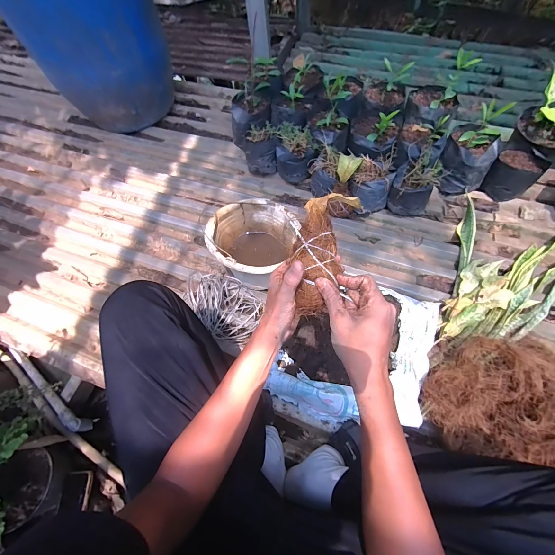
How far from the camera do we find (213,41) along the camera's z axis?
1.511m

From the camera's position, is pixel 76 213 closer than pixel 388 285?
No

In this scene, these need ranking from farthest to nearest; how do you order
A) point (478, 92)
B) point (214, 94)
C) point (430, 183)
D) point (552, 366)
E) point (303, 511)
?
point (214, 94)
point (478, 92)
point (430, 183)
point (552, 366)
point (303, 511)

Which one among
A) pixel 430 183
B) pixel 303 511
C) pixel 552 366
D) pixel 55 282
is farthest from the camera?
pixel 55 282

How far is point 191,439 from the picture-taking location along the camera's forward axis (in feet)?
1.180

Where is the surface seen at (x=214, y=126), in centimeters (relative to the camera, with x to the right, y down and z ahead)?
(-26.3, -63.5, 117.6)

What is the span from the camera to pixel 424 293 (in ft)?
2.543

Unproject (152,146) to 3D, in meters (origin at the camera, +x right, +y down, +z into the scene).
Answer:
(-0.514, -0.537, 1.151)

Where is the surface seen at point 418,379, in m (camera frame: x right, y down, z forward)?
(0.316, 0.228, 0.630)

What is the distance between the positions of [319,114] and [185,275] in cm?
71.1

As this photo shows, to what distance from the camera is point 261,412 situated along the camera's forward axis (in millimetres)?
569

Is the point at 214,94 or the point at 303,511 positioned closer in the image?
the point at 303,511

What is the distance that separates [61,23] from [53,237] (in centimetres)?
66.1

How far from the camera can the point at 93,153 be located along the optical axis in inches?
44.54

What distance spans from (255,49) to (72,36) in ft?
1.976

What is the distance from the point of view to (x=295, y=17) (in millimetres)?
1412

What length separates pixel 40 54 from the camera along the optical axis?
3.052 feet

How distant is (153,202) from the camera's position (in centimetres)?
100.8

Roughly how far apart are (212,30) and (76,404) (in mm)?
1904

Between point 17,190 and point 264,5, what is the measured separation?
1.128 m

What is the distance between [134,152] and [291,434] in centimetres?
116.9

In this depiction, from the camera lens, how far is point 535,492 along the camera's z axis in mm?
327

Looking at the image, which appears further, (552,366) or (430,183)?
(430,183)
